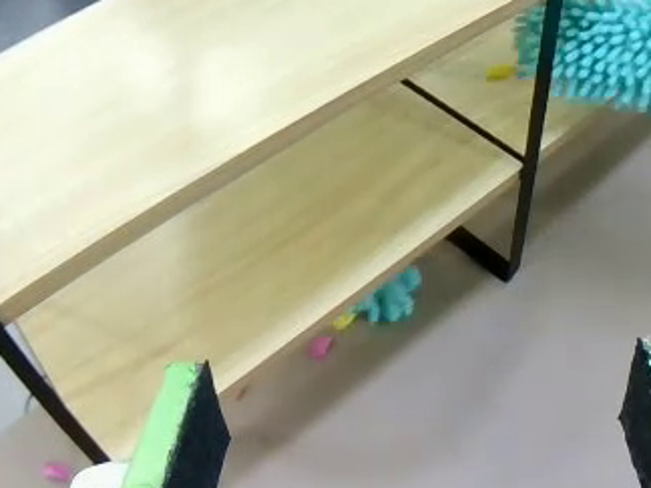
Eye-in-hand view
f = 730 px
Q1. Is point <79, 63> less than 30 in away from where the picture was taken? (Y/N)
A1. Y

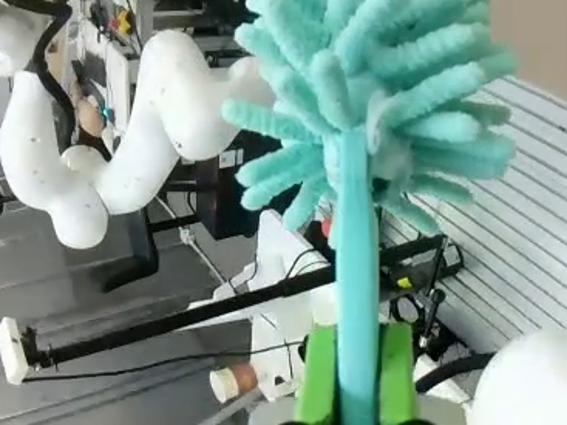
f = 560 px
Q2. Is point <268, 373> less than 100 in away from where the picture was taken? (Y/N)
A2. Y

